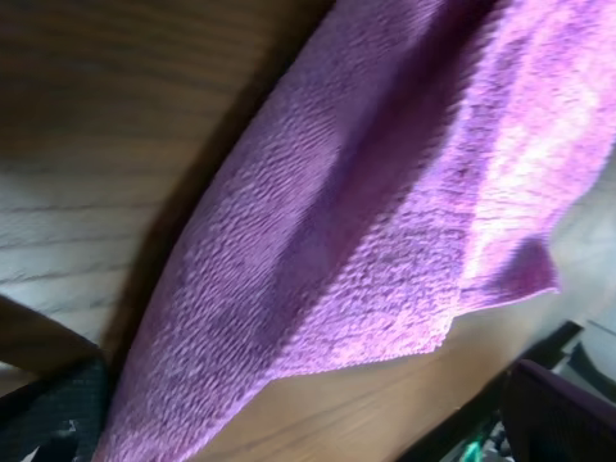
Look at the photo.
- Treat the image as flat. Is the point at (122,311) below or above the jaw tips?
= above
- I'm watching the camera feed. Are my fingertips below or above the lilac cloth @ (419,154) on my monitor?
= below
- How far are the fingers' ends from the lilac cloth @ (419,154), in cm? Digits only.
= 6.4
